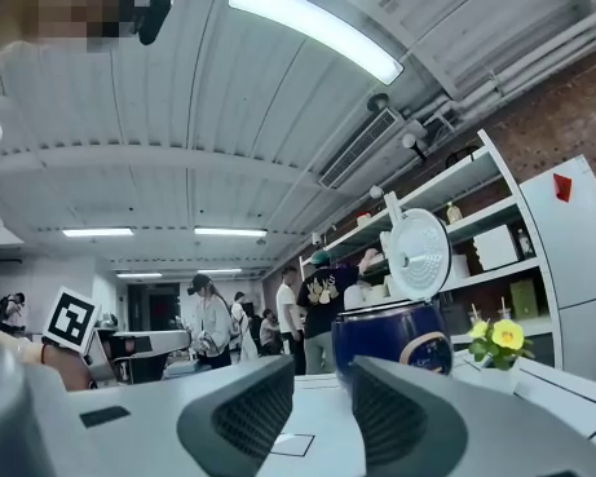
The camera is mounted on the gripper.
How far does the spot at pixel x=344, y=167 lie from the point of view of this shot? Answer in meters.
2.26 meters

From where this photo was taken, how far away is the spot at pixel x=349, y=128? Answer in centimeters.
205 centimeters

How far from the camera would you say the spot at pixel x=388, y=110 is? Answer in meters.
1.60 meters

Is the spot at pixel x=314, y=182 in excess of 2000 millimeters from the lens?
yes

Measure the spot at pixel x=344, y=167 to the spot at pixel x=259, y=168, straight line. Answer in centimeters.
102 centimeters

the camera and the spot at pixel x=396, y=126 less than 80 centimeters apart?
no

